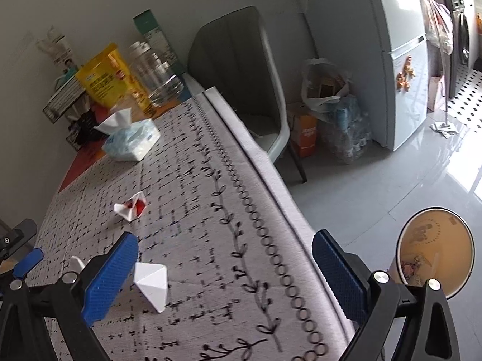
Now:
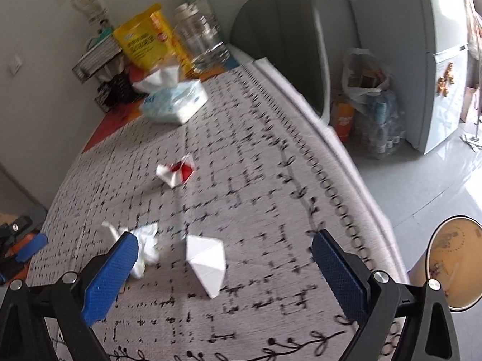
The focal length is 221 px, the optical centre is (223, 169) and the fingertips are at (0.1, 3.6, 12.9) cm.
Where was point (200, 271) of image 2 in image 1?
[147, 291]
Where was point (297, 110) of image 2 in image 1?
[234, 139]
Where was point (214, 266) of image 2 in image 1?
[159, 286]
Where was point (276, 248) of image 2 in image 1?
[207, 269]
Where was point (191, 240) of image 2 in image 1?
[138, 266]
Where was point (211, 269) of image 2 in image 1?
[157, 289]
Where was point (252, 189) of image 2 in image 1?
[190, 219]
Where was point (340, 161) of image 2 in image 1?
[266, 184]
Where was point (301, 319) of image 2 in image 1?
[228, 328]
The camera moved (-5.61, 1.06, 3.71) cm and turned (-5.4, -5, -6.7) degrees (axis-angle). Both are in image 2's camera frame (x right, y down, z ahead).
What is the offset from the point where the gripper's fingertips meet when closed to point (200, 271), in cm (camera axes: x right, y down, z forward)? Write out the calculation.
Same point in image 1: (147, 291)
Lens distortion: too large to triangulate
Depth ≈ 17.2 cm
Right of the camera ≈ -2.0 cm
Down from the camera ≈ 8.7 cm
From the fingertips = (right, down, depth) − fingertips = (-2.0, 8.7, 17.2) − (0.1, 3.6, 12.9) = (-2.1, 5.1, 4.3) cm
If I closed now, would that point be between the fingertips? no
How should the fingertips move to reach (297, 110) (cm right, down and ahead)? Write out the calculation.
Same point in image 1: (234, 139)
Lens distortion: too large to triangulate
Depth ≈ 31.0 cm
Right of the camera ≈ 11.1 cm
Down from the camera ≈ -8.9 cm
From the fingertips = (right, down, depth) − fingertips = (11.1, -8.9, 31.0) − (0.1, 3.6, 12.9) = (11.0, -12.5, 18.1) cm
If I closed now, would that point be between the fingertips? no
